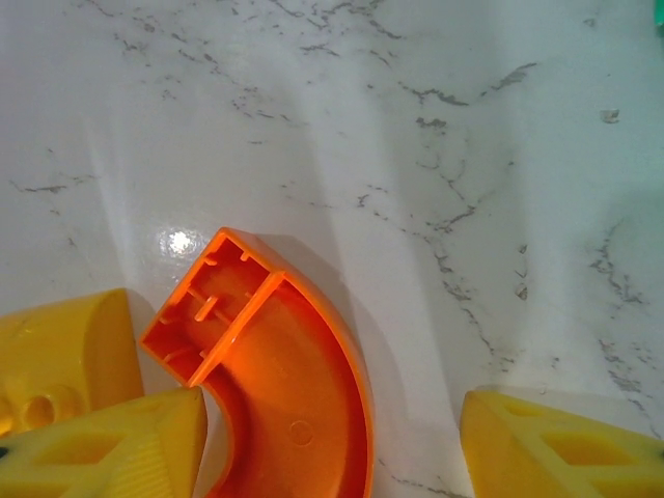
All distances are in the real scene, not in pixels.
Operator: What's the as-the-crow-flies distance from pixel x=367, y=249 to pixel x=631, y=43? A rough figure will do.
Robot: 3 inches
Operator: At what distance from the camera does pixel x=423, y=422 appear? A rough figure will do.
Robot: 4 inches
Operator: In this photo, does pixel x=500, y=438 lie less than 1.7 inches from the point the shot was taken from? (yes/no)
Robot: No
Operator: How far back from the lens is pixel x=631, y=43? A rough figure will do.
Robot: 4 inches
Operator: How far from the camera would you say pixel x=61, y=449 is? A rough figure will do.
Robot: 3 inches
